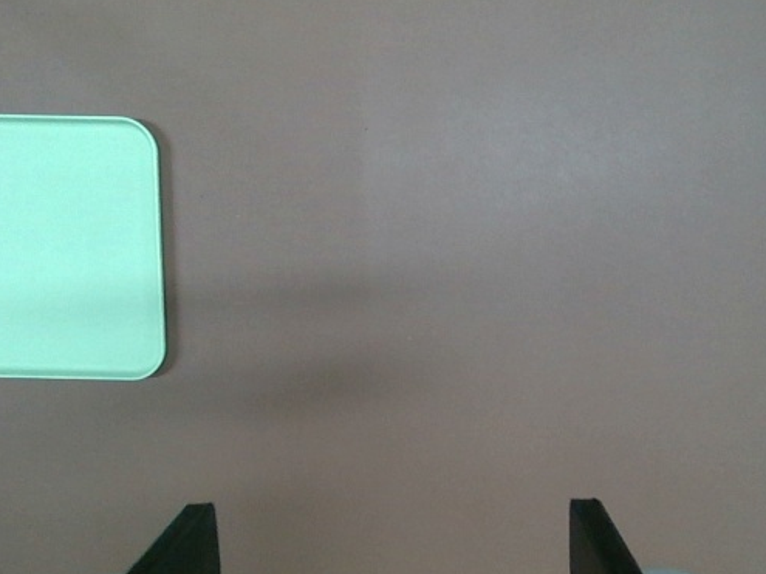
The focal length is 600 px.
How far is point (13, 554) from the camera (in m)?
0.66
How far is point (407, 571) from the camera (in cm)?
65.7
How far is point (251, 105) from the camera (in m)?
0.59
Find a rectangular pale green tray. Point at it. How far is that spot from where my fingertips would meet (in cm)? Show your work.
Where the fingertips would meet: pixel (394, 509), depth ≈ 16.4 cm
Rectangular pale green tray: pixel (47, 200), depth ≈ 60.0 cm
Ahead = object depth − fingertip depth = 60.0 − 16.4 = 43.6 cm
Right of the fingertips ≈ -38.0 cm
Down from the fingertips ≈ -15.2 cm
Total distance = √(ahead² + right² + down²) = √(43.6² + (-38.0)² + (-15.2)²) = 59.8 cm
